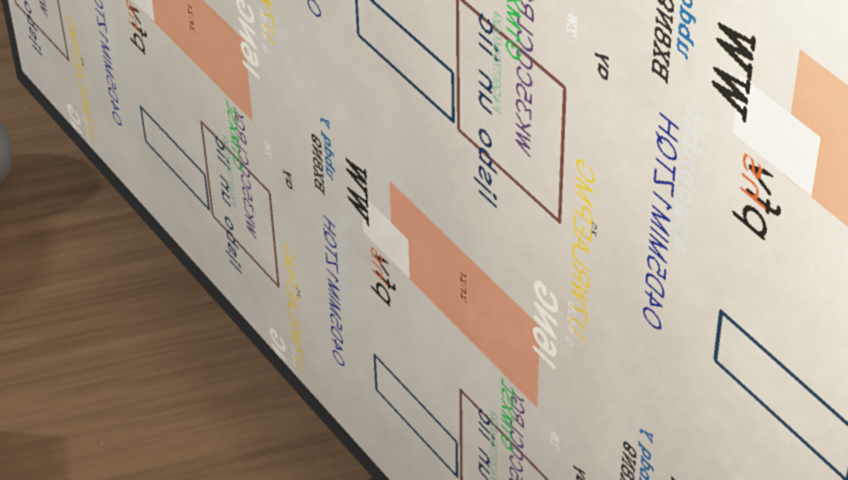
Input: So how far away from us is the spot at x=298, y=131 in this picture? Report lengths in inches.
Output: About 25.4 in
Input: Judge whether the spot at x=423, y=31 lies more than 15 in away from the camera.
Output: Yes
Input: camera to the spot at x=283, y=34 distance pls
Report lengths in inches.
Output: About 24.5 in
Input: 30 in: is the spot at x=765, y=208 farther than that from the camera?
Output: No
